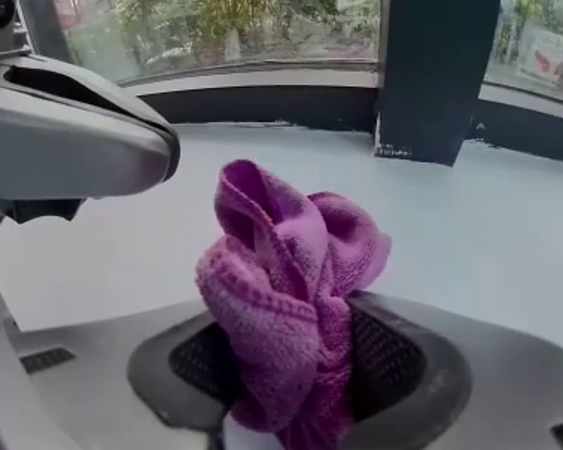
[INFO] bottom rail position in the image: (x=261, y=105)
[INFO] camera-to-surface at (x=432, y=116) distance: 135 millimetres
